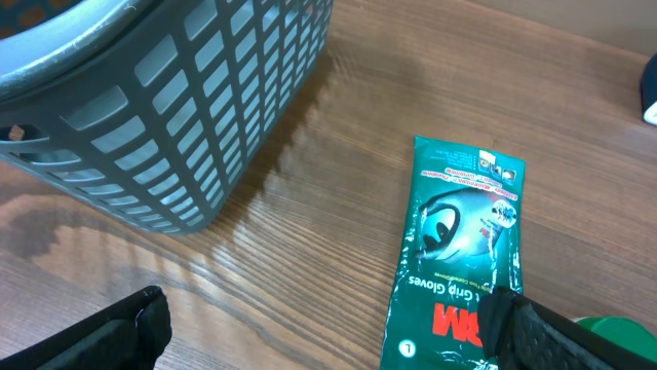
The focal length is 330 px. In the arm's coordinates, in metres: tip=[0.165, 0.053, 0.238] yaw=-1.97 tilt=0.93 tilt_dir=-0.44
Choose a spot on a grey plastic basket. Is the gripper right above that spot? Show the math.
Grey plastic basket: pixel (140, 117)
Spot straight below the gripper: (311, 340)
Gap right in the image ≈ -0.093 m
Gap up in the image ≈ 0.092 m
Image right, in the arm's axes = (cos(yaw), sin(yaw)) = (cos(-1.97), sin(-1.97)) = (-0.389, -0.921)
Image up, in the arm's axes = (-sin(yaw), cos(yaw)) = (0.921, -0.389)
Move = gap right × image right + gap up × image up = -0.093 × (-0.389, -0.921) + 0.092 × (0.921, -0.389) = (0.121, 0.050) m
Goal = tip + move = (0.165, 0.053) + (0.121, 0.050) = (0.286, 0.103) m
Length of the move = √(0.121² + 0.050²) = 0.131 m
Lined up (within 0.02 m)? 0.131 ≥ 0.02, so no
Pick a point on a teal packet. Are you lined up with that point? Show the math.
Teal packet: pixel (459, 256)
Spot straight below the gripper: (311, 340)
Gap right in the image ≈ 0.155 m
Gap up in the image ≈ 0.082 m
Image right, in the arm's axes = (cos(yaw), sin(yaw)) = (cos(-1.97), sin(-1.97)) = (-0.389, -0.921)
Image up, in the arm's axes = (-sin(yaw), cos(yaw)) = (0.921, -0.389)
Move = gap right × image right + gap up × image up = 0.155 × (-0.389, -0.921) + 0.082 × (0.921, -0.389) = (0.015, -0.175) m
Goal = tip + move = (0.165, 0.053) + (0.015, -0.175) = (0.180, -0.122) m
Length of the move = √(0.015² + (-0.175)²) = 0.176 m
Lined up (within 0.02 m)? 0.176 ≥ 0.02, so no
